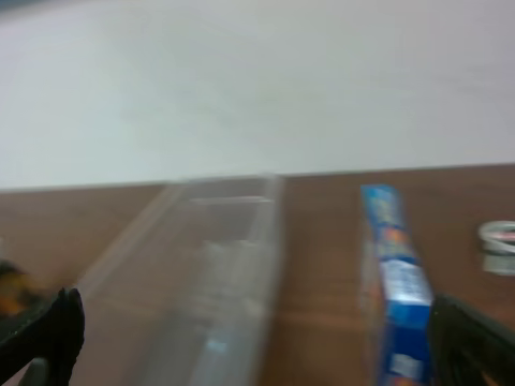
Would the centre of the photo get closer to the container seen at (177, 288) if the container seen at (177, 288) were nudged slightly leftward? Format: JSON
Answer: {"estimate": "no"}
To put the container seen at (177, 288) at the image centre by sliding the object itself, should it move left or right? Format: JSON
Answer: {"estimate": "right"}
